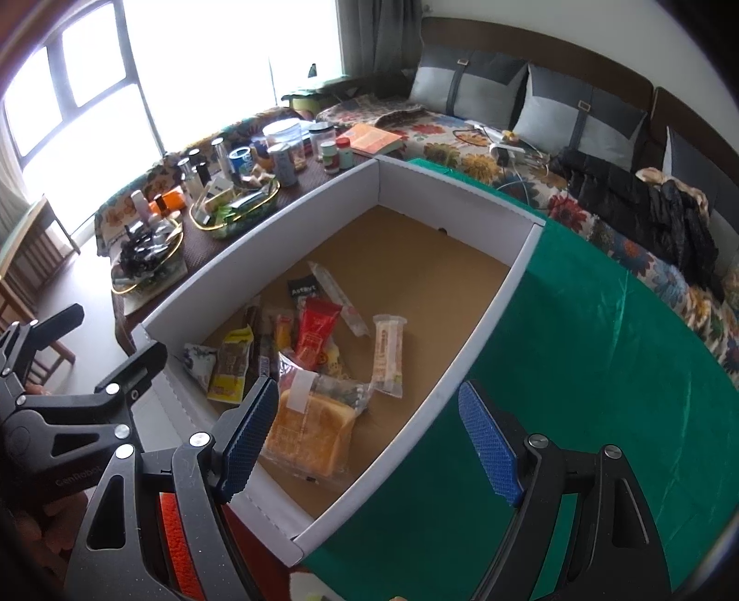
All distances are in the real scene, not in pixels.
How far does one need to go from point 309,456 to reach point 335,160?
30.43 inches

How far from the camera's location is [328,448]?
0.24 metres

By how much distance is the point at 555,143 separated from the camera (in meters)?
0.82

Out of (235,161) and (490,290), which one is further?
(235,161)

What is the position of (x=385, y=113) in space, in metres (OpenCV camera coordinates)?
(0.092, -0.867, 1.072)

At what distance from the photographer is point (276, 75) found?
2.11 m

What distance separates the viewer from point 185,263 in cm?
58.3

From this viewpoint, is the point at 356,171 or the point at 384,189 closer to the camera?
the point at 356,171

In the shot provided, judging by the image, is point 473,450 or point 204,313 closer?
point 473,450

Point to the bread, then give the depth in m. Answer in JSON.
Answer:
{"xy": [314, 430], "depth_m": 0.245}

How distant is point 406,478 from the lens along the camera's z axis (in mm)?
258

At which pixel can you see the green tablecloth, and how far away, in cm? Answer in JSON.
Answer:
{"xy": [600, 369], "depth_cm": 30.0}

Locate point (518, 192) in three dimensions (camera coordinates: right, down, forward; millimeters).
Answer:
(478, -355, 747)

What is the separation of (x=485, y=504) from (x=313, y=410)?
20.9 centimetres

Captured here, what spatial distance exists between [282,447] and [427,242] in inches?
14.68

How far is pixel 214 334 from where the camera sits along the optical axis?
14.85 inches

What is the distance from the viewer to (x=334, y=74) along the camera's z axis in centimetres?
125.6

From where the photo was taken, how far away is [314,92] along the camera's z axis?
114.0 centimetres

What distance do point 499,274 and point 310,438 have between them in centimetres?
36.0
